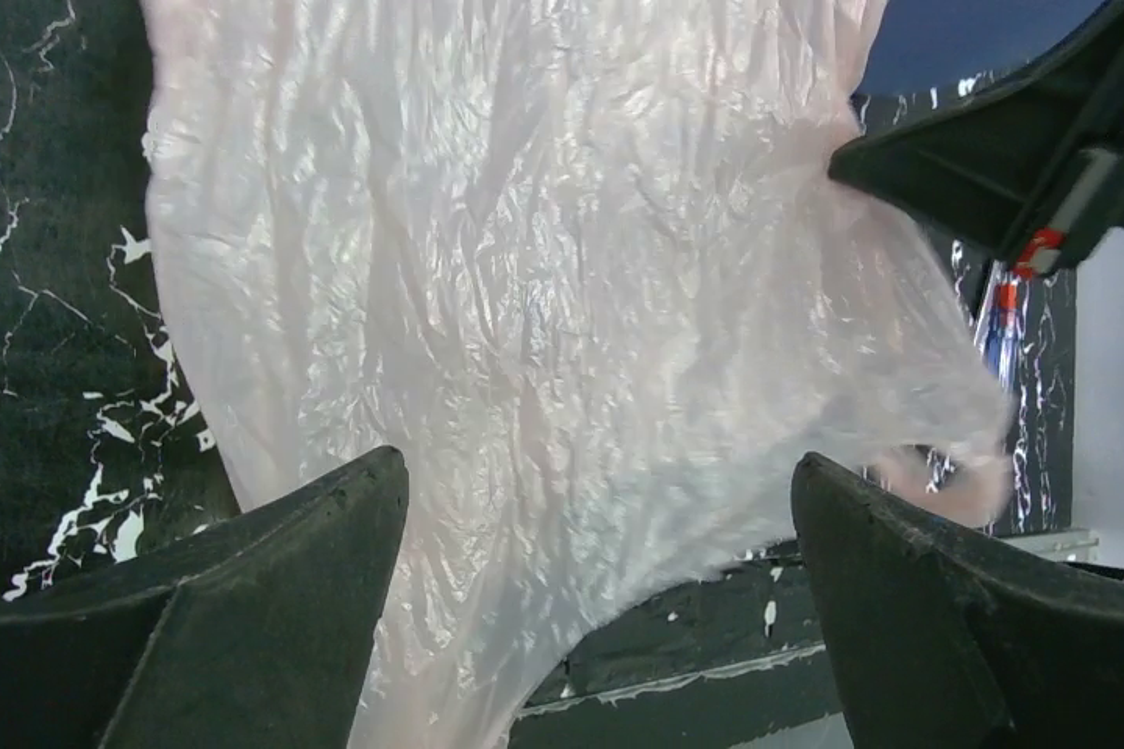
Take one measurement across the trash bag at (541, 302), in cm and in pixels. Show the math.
Real span ≈ 28.7 cm
Edges: (203, 410), (870, 199)
Span in the image = √((870 - 203)² + (410 - 199)²) = 700 px
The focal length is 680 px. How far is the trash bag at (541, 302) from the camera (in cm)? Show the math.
Distance from the camera = focal length × real span / span in the image = 680 × 28.7 / 700 = 27.9 cm
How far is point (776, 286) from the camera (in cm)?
30.6
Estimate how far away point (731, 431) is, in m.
0.310
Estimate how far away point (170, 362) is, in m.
0.284
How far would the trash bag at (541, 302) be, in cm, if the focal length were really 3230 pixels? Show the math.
Distance from the camera = focal length × real span / span in the image = 3230 × 28.7 / 700 = 132.4 cm
